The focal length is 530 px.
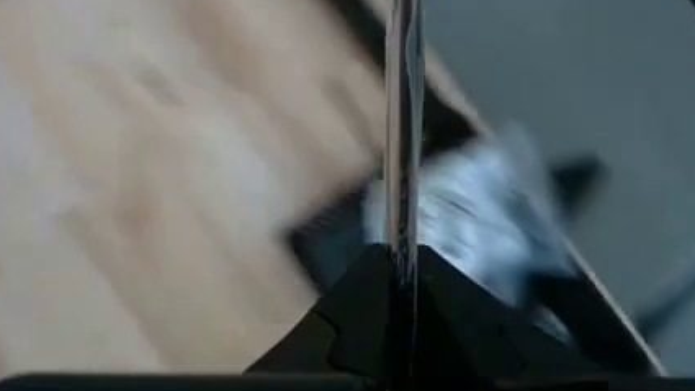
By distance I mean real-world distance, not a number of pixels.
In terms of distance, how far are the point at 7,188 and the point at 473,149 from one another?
0.31 metres

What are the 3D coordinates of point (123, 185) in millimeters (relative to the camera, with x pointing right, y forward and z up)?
(-153, 363, 7)

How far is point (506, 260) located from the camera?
347 mm

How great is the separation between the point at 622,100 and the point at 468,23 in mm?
505

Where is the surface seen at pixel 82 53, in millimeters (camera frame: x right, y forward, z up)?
(-186, 368, 100)

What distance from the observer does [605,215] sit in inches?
56.91

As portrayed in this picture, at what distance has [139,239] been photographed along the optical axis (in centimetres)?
36.0

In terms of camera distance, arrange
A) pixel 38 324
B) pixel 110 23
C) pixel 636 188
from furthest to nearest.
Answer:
1. pixel 636 188
2. pixel 110 23
3. pixel 38 324

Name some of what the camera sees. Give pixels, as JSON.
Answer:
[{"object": "thin packet", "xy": [404, 59]}]

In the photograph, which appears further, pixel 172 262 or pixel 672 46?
pixel 672 46

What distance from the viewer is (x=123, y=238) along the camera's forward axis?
0.36 meters

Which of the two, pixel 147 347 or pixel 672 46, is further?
pixel 672 46

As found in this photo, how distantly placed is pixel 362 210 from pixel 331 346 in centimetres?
31.9

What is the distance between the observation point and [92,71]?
368 millimetres

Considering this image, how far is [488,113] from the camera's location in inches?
55.33

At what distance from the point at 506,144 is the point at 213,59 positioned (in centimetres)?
21.7

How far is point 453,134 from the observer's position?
1.215 ft

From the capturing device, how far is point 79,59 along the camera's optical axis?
36.8 cm
